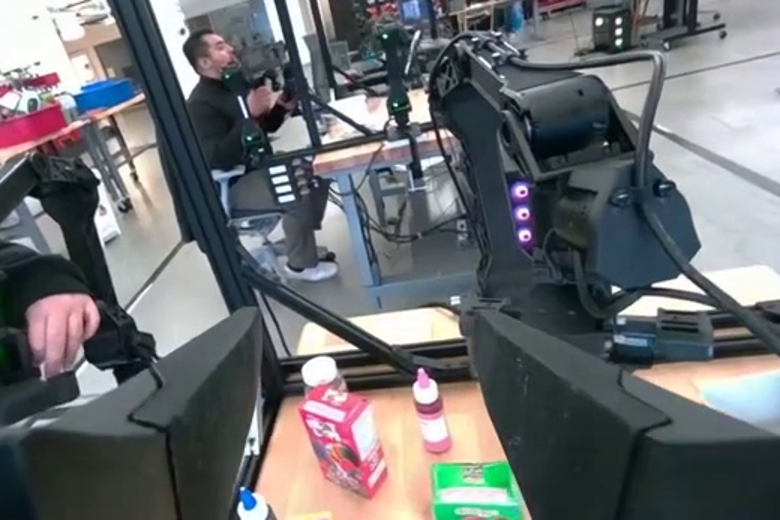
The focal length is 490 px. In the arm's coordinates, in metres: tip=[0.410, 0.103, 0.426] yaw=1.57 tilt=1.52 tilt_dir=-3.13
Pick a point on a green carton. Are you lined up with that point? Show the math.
Green carton: pixel (476, 490)
Spot straight below the gripper: below the picture
Error right in the picture ≈ 0.036 m
Error up in the picture ≈ 0.199 m
Picture right, in the arm's axes = (cos(yaw), sin(yaw)) = (cos(1.57), sin(1.57)) = (0.001, 1.000)
Picture up, in the arm's axes = (-sin(yaw), cos(yaw)) = (-1.000, 0.001)
Move = error right × picture right + error up × picture up = 0.036 × (0.001, 1.000) + 0.199 × (-1.000, 0.001) = (-0.199, 0.036) m
Goal = tip + move = (0.410, 0.103) + (-0.199, 0.036) = (0.211, 0.139) m
Length of the move = √((-0.199)² + 0.036²) = 0.202 m
Lined up (within 0.02 m)? 0.202 ≥ 0.02, so no
